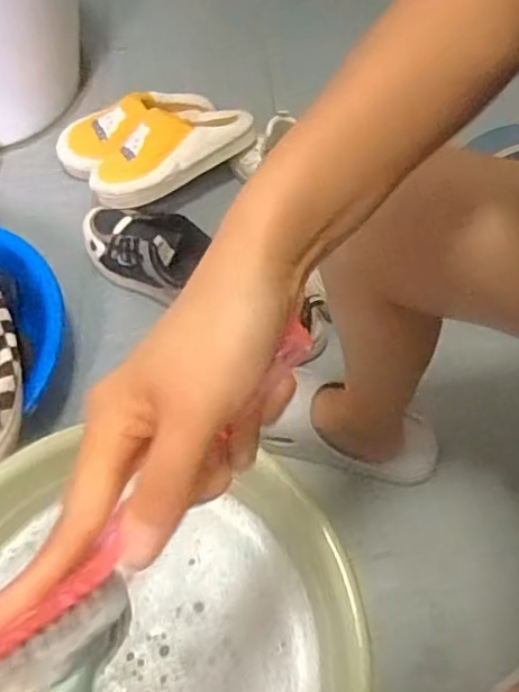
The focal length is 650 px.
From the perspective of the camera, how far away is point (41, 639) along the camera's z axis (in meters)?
0.261

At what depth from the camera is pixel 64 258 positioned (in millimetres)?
927

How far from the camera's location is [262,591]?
0.684 m

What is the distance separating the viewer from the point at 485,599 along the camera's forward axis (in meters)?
0.753

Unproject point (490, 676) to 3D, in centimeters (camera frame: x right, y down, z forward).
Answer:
(23.3, 31.3, 71.6)

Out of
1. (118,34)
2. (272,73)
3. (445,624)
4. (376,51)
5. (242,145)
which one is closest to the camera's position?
(376,51)

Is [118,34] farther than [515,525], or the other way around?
[118,34]

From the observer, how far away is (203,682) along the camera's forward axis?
66.0 cm

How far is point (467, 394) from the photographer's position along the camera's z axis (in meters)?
0.816

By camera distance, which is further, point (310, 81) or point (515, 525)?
point (310, 81)

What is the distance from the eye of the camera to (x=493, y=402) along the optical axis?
2.665 ft

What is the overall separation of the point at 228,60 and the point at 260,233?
4.093 feet

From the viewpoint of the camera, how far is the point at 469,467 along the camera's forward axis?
80.3 cm

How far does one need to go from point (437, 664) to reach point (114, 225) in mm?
628

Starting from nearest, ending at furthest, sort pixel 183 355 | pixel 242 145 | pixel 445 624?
pixel 183 355, pixel 445 624, pixel 242 145

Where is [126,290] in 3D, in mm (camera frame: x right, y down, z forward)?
(-178, -86, 909)

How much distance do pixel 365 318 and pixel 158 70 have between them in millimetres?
985

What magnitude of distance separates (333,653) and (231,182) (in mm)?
618

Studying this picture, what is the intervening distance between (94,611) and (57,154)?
0.854 m

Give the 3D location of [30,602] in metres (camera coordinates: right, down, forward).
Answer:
(-0.077, 0.083, 0.258)

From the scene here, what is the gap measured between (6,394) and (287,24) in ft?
3.365

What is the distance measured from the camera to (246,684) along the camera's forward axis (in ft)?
2.168

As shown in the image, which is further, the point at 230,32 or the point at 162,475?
the point at 230,32
